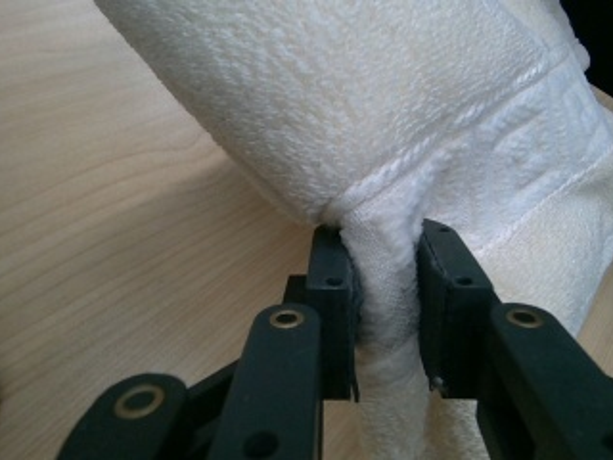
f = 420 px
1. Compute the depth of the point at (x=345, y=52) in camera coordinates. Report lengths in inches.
roughly 3.5 in
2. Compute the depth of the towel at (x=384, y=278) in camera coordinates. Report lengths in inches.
roughly 3.5 in
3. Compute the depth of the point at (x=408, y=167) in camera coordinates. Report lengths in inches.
roughly 3.7 in
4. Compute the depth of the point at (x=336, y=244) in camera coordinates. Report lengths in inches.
roughly 3.7 in
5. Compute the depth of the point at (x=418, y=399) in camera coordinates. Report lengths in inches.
roughly 3.6 in
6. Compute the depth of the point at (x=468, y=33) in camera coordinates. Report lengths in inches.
roughly 4.1 in
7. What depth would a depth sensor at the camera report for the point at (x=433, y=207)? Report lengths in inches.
roughly 4.0 in
